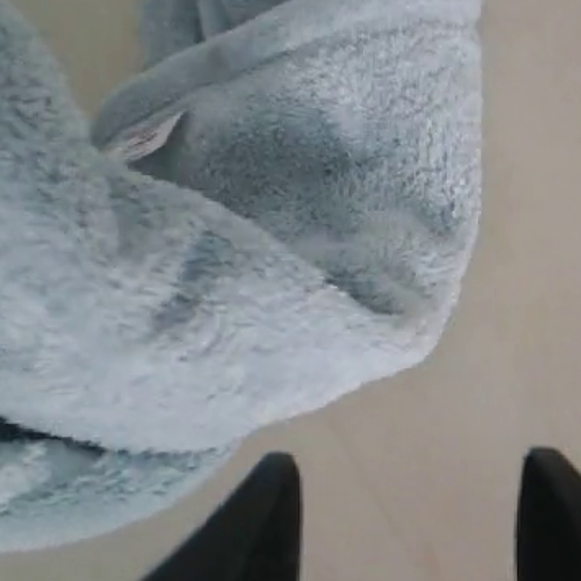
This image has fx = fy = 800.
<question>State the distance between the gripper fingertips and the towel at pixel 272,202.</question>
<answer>Roughly 10.6 cm</answer>
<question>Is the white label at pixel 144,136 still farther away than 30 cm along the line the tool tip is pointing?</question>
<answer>No</answer>
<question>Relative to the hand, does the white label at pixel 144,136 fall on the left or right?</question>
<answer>Left</answer>
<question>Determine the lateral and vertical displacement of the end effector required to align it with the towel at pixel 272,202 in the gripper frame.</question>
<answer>3.4 cm to the left, 2.3 cm up</answer>
